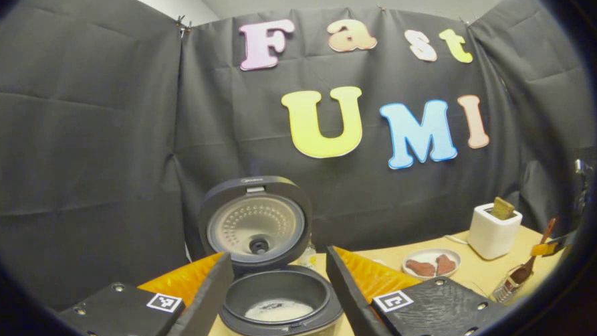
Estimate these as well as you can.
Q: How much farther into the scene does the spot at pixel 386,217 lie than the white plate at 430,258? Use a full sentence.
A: Depth-wise, the spot at pixel 386,217 exceeds the white plate at 430,258 by 28.6 cm.
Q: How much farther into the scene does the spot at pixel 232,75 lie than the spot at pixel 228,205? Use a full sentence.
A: Depth-wise, the spot at pixel 232,75 exceeds the spot at pixel 228,205 by 53.6 cm.
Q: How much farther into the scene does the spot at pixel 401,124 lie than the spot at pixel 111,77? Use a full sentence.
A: Depth-wise, the spot at pixel 401,124 exceeds the spot at pixel 111,77 by 34.2 cm.
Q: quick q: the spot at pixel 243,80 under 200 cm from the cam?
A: yes
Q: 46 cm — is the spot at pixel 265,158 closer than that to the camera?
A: no
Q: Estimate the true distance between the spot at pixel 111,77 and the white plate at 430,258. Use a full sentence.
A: The actual distance between the spot at pixel 111,77 and the white plate at 430,258 is close to 146.4 cm.
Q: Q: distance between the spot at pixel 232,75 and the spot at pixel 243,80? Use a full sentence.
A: The vector from the spot at pixel 232,75 to the spot at pixel 243,80 has a length of 7.1 cm.
